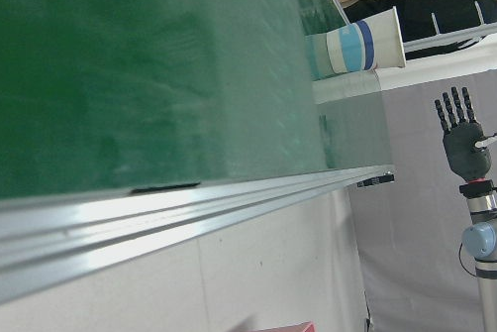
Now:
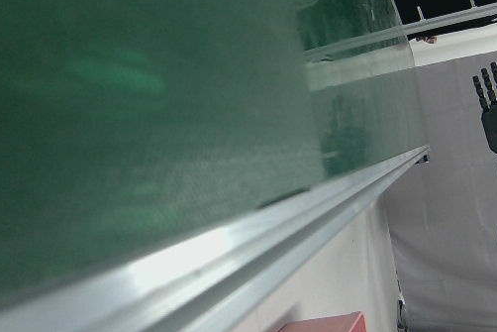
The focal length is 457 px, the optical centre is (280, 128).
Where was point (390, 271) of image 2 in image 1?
[357, 289]
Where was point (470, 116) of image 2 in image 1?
[435, 138]
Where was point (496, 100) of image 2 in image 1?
[456, 123]
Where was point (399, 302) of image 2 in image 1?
[366, 321]
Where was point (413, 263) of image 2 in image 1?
[380, 281]
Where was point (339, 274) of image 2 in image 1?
[299, 288]
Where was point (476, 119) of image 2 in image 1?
[439, 141]
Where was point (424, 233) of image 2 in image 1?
[391, 252]
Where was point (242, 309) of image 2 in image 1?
[104, 262]
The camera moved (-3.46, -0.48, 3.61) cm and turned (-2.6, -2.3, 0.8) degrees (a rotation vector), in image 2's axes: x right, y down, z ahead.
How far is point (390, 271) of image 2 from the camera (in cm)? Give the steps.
Same point in image 1: (357, 289)
Lens distortion: small
Without the rotation = (357, 289) rotated by (2.6, 2.3, -0.8) degrees = (377, 266)
Disparity in x = 377 - 390 = -13 px
Pixels from centre = 377 - 280 = 97 px
Depth = (focal length × move right - pixels from centre × move ahead) / disparity = (457 × (-3.46) - 97 × 3.61) / (-13) = (-1581.22 - 350.17) / (-13) = -1931.39 / (-13) = 148.6 cm
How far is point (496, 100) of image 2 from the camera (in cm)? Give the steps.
Same point in image 1: (456, 123)
Lens distortion: small
Without the rotation = (456, 123) rotated by (2.6, 2.3, -0.8) degrees = (477, 99)
Disparity in x = 477 - 496 = -19 px
Pixels from centre = 477 - 280 = 197 px
Depth = (focal length × move right - pixels from centre × move ahead) / disparity = (457 × (-3.46) - 197 × 3.61) / (-19) = (-1581.22 - 711.17) / (-19) = -2292.39 / (-19) = 120.7 cm
